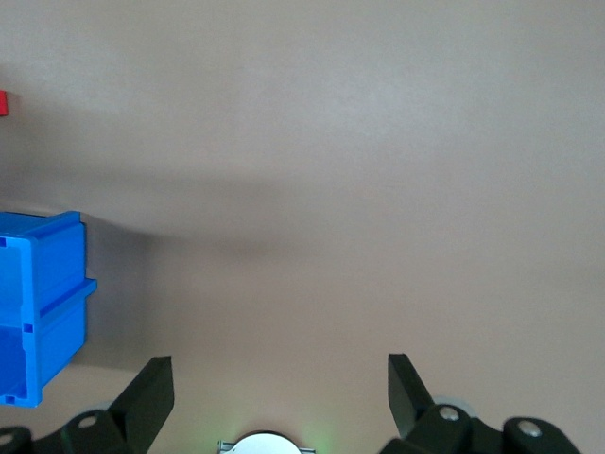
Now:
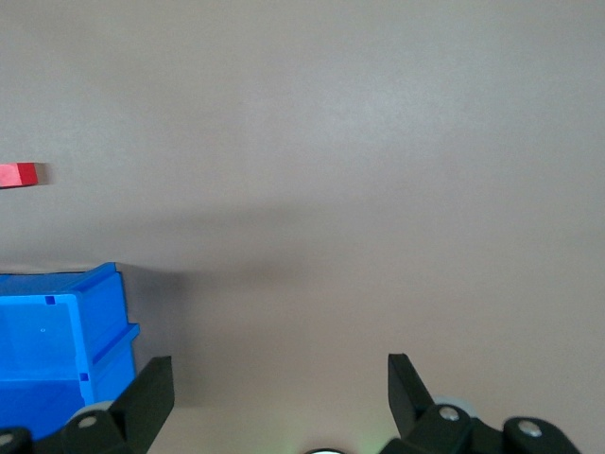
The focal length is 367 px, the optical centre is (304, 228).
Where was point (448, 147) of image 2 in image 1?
[444, 153]
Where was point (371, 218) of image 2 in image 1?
[354, 211]
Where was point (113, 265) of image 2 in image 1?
[78, 215]
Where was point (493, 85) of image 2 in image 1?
[500, 99]
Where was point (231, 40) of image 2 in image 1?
out of view
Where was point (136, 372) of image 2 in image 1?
[86, 329]
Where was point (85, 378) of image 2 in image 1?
[29, 330]
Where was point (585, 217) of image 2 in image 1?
[560, 245]
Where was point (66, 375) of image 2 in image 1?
[8, 322]
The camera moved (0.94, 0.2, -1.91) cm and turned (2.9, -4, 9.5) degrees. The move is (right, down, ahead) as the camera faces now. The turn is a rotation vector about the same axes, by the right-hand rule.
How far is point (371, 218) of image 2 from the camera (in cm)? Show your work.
Match in image 1: (354, 211)
Lens distortion: small
With the camera's turn undone = (354, 211) rotated by (-2.9, 4, -9.5) degrees = (378, 219)
Parallax in x = 378 - 371 = 7 px, too small to triangulate
Depth ≈ 60.0 cm
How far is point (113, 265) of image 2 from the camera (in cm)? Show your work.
Match in image 1: (78, 215)
Lens distortion: small
With the camera's turn undone = (78, 215) rotated by (-2.9, 4, -9.5) degrees = (114, 268)
Parallax in y = 268 - 265 = 3 px, too small to triangulate
Depth ≈ 63.4 cm
